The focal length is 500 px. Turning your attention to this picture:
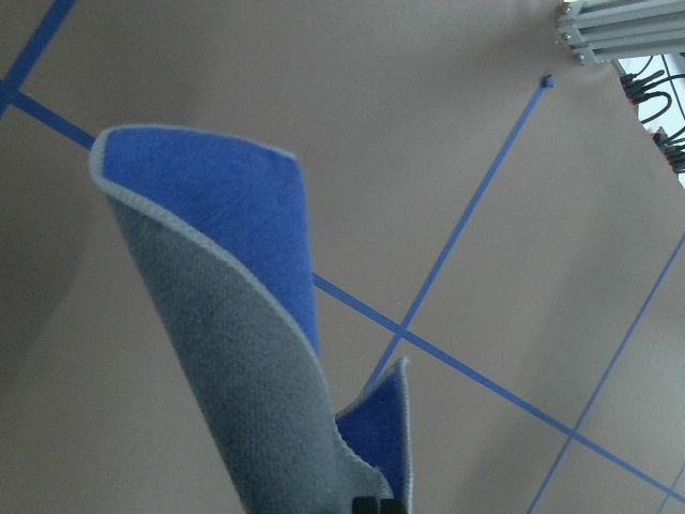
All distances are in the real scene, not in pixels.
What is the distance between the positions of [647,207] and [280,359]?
0.671 metres

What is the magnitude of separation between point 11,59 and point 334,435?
0.317 meters

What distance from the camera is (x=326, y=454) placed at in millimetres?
167

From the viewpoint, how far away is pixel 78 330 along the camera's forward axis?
1.226 ft

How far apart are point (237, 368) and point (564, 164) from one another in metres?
0.526

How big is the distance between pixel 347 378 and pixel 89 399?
0.758ft

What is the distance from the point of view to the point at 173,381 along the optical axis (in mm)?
417

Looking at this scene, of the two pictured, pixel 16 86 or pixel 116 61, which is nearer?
pixel 16 86

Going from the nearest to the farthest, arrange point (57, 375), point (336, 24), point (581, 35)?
point (57, 375)
point (336, 24)
point (581, 35)

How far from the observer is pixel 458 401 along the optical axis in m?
0.582

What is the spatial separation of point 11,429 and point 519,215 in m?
0.516

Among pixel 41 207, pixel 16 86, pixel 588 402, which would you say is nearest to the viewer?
pixel 16 86

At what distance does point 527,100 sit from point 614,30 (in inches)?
4.46

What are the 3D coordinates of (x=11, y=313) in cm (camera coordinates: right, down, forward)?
(-23.4, 3.8, 35.0)

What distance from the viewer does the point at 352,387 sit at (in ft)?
1.656

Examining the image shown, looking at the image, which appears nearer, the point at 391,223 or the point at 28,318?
the point at 28,318

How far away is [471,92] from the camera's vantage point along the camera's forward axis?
0.493 metres

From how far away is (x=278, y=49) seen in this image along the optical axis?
0.396 meters

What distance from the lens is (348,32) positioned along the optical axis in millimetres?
420

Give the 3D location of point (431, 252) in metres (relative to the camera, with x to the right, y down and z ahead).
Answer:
(0.092, -0.008, 0.515)

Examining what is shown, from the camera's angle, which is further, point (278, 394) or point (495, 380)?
point (495, 380)

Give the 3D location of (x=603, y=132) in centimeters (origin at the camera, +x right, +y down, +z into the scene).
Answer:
(31.1, -15.3, 59.5)

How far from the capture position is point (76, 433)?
38.9cm
